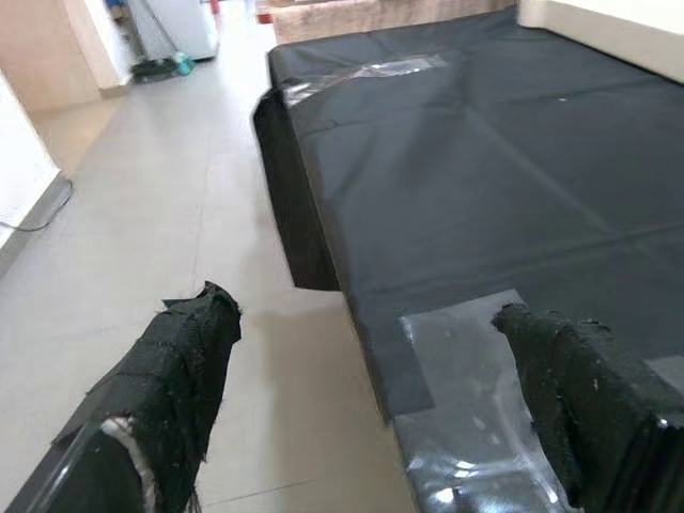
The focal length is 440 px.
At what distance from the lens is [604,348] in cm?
7.2

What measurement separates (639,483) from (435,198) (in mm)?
238

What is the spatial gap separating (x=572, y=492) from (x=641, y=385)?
23 mm

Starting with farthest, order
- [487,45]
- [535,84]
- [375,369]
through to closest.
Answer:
1. [487,45]
2. [535,84]
3. [375,369]

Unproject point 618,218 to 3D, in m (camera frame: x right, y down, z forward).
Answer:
(0.160, -0.024, 0.252)

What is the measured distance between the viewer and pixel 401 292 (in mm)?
226

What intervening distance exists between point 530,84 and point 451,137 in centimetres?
13.6

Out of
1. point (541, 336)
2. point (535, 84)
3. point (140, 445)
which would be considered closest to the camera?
point (140, 445)

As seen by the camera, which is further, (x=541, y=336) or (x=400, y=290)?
(x=400, y=290)

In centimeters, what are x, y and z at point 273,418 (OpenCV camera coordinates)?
(-15.0, 33.7, 92.3)

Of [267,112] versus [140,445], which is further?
[267,112]

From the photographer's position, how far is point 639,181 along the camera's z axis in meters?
0.279

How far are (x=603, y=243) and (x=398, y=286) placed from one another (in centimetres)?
11.7

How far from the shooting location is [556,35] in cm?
55.2

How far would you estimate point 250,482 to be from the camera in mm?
827

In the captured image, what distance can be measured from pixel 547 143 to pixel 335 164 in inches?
6.41

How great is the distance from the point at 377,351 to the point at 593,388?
13.2 centimetres

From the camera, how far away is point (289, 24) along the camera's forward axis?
3.078 feet

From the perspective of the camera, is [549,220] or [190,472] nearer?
[190,472]

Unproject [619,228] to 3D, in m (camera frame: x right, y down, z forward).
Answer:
(0.156, -0.018, 0.246)

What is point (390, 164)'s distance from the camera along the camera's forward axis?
1.077ft

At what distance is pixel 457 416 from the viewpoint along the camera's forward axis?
168 mm

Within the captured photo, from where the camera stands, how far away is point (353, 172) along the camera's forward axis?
324 millimetres
